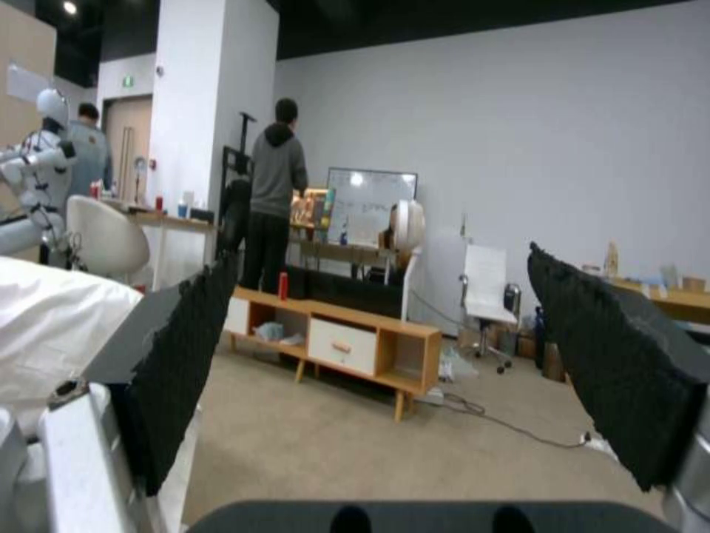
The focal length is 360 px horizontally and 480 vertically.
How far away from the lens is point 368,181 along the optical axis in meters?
5.128

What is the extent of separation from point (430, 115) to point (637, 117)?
2.282 meters

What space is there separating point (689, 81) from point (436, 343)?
12.449 ft

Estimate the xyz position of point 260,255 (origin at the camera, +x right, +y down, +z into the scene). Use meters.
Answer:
(-0.825, -0.049, 3.080)

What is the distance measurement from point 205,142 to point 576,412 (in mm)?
4179

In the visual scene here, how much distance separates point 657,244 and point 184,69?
557.4cm

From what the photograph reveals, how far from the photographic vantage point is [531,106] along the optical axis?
430.7 cm

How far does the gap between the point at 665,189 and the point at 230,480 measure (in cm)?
455.8

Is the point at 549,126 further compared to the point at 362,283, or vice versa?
the point at 549,126

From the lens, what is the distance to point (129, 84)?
5814mm

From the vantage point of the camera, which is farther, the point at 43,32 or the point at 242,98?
the point at 242,98

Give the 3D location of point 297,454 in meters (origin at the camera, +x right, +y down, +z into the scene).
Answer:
(-0.248, 0.603, 1.498)

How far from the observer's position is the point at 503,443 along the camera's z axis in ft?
6.226

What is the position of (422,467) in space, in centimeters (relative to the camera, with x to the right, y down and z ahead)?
(28.7, 66.4, 154.3)

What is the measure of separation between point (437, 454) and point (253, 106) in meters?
4.152

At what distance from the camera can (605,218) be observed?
12.951ft

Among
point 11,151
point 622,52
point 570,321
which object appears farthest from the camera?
point 622,52

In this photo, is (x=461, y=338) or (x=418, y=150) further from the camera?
(x=418, y=150)

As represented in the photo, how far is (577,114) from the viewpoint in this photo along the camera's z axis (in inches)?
160.87

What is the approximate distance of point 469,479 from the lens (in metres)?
1.510

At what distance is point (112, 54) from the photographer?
6.052 meters

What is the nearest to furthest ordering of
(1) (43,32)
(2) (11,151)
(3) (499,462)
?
(3) (499,462)
(2) (11,151)
(1) (43,32)

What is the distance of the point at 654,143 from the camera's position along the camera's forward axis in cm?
376.1
